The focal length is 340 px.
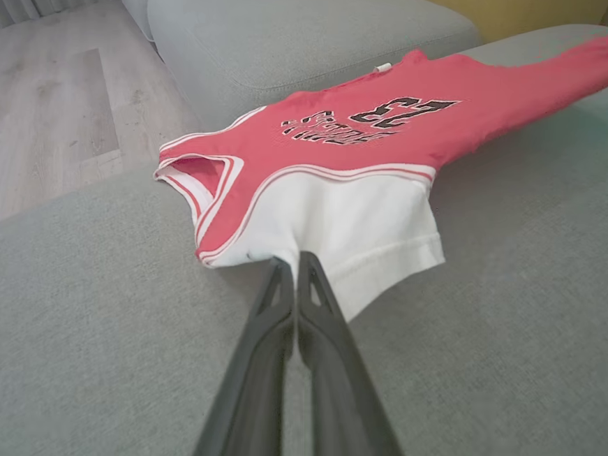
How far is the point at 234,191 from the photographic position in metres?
0.286

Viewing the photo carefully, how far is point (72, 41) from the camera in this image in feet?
6.613

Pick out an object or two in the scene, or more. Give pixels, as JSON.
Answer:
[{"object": "sleeve", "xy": [350, 228]}]

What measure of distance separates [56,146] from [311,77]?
1.046 m

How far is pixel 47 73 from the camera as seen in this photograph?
167.4cm

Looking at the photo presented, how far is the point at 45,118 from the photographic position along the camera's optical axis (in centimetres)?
132.6

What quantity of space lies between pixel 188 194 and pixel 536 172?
1.030 ft

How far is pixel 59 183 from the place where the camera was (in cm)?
101.8

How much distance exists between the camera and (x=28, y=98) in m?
1.487

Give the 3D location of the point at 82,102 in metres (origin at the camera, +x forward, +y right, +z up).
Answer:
(1.389, -0.923, 0.526)

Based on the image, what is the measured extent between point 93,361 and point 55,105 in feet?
5.284

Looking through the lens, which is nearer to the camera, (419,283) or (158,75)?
(419,283)

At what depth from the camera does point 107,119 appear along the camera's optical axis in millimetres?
1267

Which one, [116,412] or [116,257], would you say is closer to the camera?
[116,412]

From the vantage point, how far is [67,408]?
0.665 feet

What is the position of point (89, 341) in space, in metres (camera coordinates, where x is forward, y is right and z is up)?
(0.232, -0.152, -0.080)

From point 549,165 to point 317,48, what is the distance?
46.6 cm

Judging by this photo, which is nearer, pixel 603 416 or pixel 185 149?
pixel 603 416
